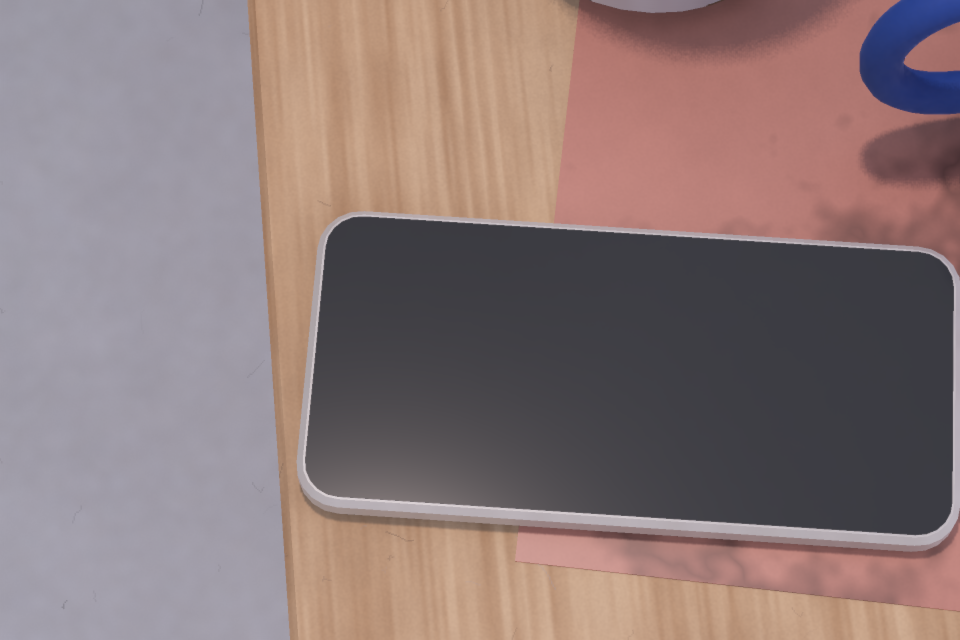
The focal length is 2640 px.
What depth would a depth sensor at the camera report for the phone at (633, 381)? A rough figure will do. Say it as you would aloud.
Six hundred two millimetres.

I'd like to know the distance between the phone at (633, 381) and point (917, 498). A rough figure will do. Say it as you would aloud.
Sixty-nine millimetres.

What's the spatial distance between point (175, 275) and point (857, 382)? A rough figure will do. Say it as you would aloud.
Eight hundred sixteen millimetres.

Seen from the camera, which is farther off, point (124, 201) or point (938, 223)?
Point (124, 201).

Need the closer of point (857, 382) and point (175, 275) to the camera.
Point (857, 382).

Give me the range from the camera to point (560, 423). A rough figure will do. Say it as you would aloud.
Five hundred ninety-eight millimetres.

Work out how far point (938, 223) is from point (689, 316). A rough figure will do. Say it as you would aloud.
Sixty-six millimetres.

